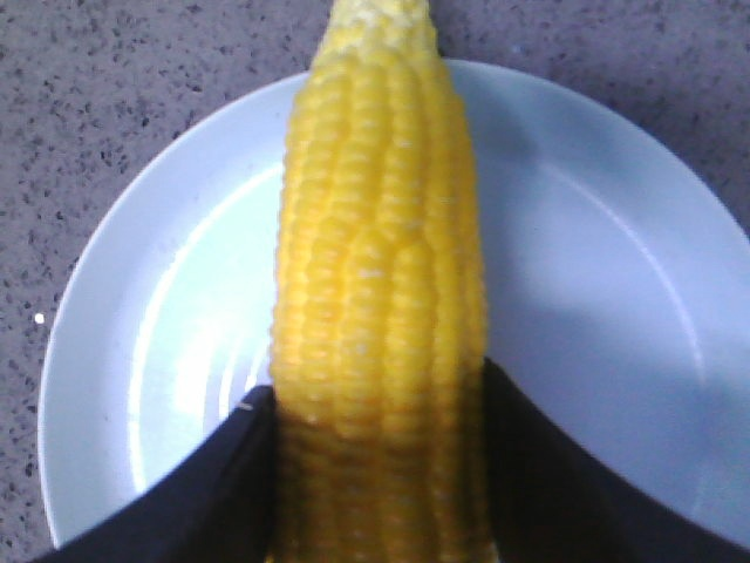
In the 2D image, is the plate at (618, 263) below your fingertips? Nope.
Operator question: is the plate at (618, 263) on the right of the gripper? yep
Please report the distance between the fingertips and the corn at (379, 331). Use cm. Right now, the corn at (379, 331) is 2.8cm from the gripper tips.
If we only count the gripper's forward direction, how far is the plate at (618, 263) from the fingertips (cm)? The remaining forward travel before the fingers are even with the plate at (618, 263) is 4.0cm.
